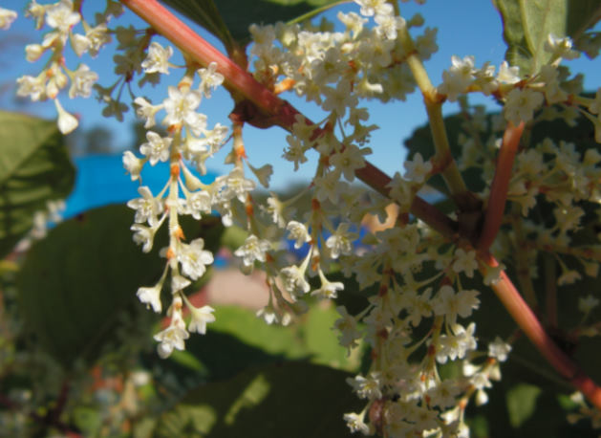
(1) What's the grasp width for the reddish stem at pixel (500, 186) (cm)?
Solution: That'd be about 0.3 cm.
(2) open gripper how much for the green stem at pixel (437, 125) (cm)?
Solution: Close to 0.2 cm.
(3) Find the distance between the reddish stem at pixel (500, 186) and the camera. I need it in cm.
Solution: The depth is 15.3 cm.
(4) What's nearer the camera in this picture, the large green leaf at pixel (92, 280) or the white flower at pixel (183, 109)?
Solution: The white flower is in front.
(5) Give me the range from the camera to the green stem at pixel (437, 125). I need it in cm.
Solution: 15.0 cm from the camera.
